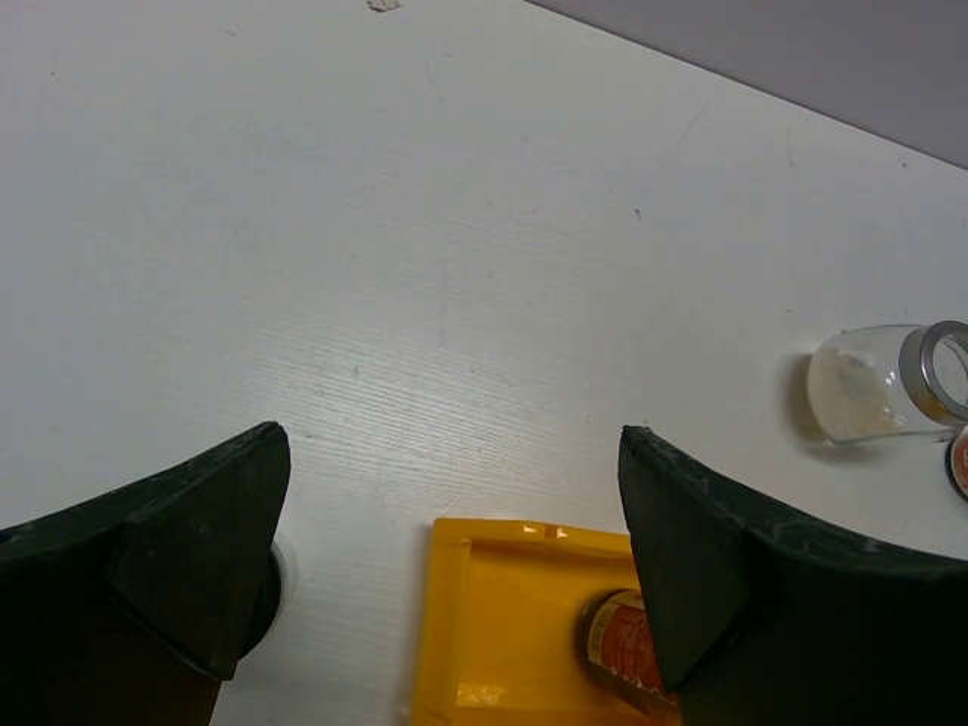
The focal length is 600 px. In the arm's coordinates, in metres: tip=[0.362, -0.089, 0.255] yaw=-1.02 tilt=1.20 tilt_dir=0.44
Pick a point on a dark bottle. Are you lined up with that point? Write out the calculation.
Dark bottle: pixel (623, 643)
Where the gripper would land, going straight down: (362, 506)
Gap right in the picture ≈ 0.136 m
Gap up in the picture ≈ -0.074 m
Picture right, in the arm's axes = (cos(yaw), sin(yaw)) = (cos(-1.02), sin(-1.02)) = (0.523, -0.852)
Picture up, in the arm's axes = (-sin(yaw), cos(yaw)) = (0.852, 0.523)
Move = gap right × picture right + gap up × picture up = 0.136 × (0.523, -0.852) + (-0.074) × (0.852, 0.523) = (0.008, -0.155) m
New position = tip + move = (0.362, -0.089) + (0.008, -0.155) = (0.370, -0.244) m
Length of the move = √(0.008² + (-0.155)²) = 0.155 m
Lined up (within 0.02 m)? 0.155 ≥ 0.02, so no
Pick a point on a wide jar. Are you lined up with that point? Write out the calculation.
Wide jar: pixel (878, 386)
Where the gripper would land, going straight down: (362, 506)
Gap right in the picture ≈ 0.332 m
Gap up in the picture ≈ 0.080 m
Picture right, in the arm's axes = (cos(yaw), sin(yaw)) = (cos(-1.02), sin(-1.02)) = (0.523, -0.852)
Picture up, in the arm's axes = (-sin(yaw), cos(yaw)) = (0.852, 0.523)
Move = gap right × picture right + gap up × picture up = 0.332 × (0.523, -0.852) + 0.080 × (0.852, 0.523) = (0.242, -0.241) m
New position = tip + move = (0.362, -0.089) + (0.242, -0.241) = (0.604, -0.330) m
Length of the move = √(0.242² + (-0.241)²) = 0.342 m
Lined up (within 0.02 m)? 0.342 ≥ 0.02, so no
